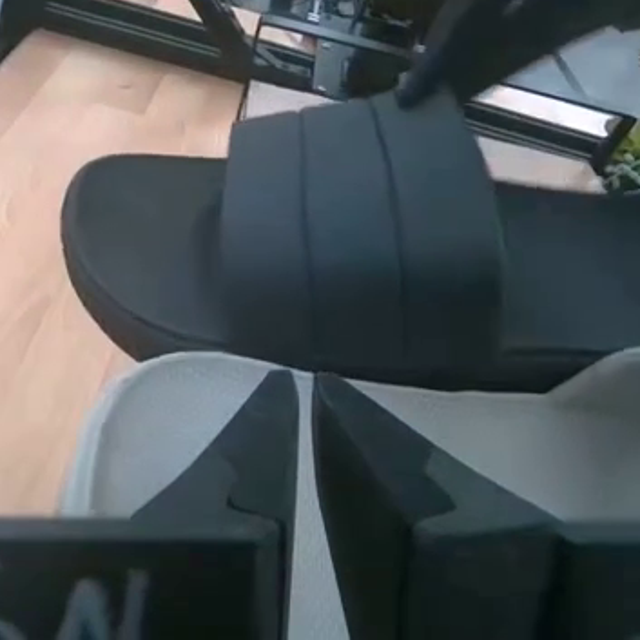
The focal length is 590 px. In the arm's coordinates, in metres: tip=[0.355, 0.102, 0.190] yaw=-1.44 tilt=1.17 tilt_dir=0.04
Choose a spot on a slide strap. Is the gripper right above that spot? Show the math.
Slide strap: at (358, 223)
Where the gripper would land: below the picture
Error right in the picture ≈ 0.018 m
Error up in the picture ≈ 0.058 m
Picture right, in the arm's axes = (cos(yaw), sin(yaw)) = (cos(-1.44), sin(-1.44)) = (0.130, -0.991)
Picture up, in the arm's axes = (-sin(yaw), cos(yaw)) = (0.991, 0.130)
Move = error right * picture right + error up * picture up = 0.018 * (0.130, -0.991) + 0.058 * (0.991, 0.130) = (0.060, -0.010) m
Goal = tip + move = (0.355, 0.102) + (0.060, -0.010) = (0.415, 0.092) m
Distance to move = sqrt(0.060^2 + (-0.010)^2) = 0.061 m
Lined up (within 0.02 m)? 0.061 >= 0.02, so no
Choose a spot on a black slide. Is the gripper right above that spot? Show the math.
Black slide: at (332, 252)
Where the gripper would land: below the picture
Error right in the picture ≈ 0.012 m
Error up in the picture ≈ 0.052 m
Picture right, in the arm's axes = (cos(yaw), sin(yaw)) = (cos(-1.44), sin(-1.44)) = (0.130, -0.991)
Picture up, in the arm's axes = (-sin(yaw), cos(yaw)) = (0.991, 0.130)
Move = error right * picture right + error up * picture up = 0.012 * (0.130, -0.991) + 0.052 * (0.991, 0.130) = (0.053, -0.005) m
Goal = tip + move = (0.355, 0.102) + (0.053, -0.005) = (0.408, 0.097) m
Distance to move = sqrt(0.053^2 + (-0.005)^2) = 0.053 m
Lined up (within 0.02 m)? 0.053 >= 0.02, so no
